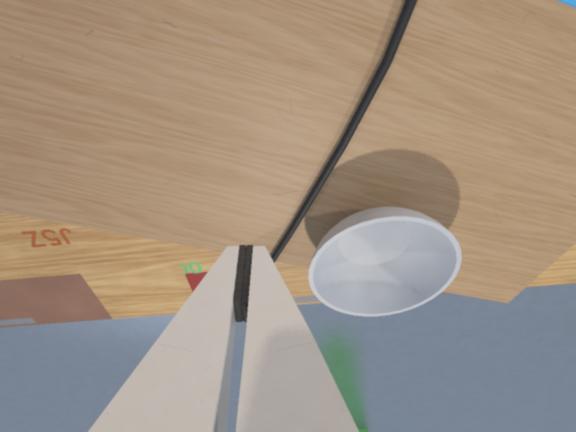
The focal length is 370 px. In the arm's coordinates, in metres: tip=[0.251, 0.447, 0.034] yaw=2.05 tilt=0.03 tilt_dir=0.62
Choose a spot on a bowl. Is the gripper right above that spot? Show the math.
Bowl: at (383, 262)
Going straight down, the gripper lands at: (258, 122)
Error right in the picture ≈ 0.092 m
Error up in the picture ≈ -0.113 m
Picture right, in the arm's axes = (cos(yaw), sin(yaw)) = (cos(2.05), sin(2.05)) = (-0.461, 0.887)
Picture up, in the arm's axes = (-sin(yaw), cos(yaw)) = (-0.887, -0.461)
Move = error right * picture right + error up * picture up = 0.092 * (-0.461, 0.887) + (-0.113) * (-0.887, -0.461) = (0.058, 0.134) m
Target = tip + move = (0.251, 0.447) + (0.058, 0.134) = (0.309, 0.581) m
Distance to move = sqrt(0.058^2 + 0.134^2) = 0.146 m
Lined up (within 0.02 m)? 0.146 >= 0.02, so no
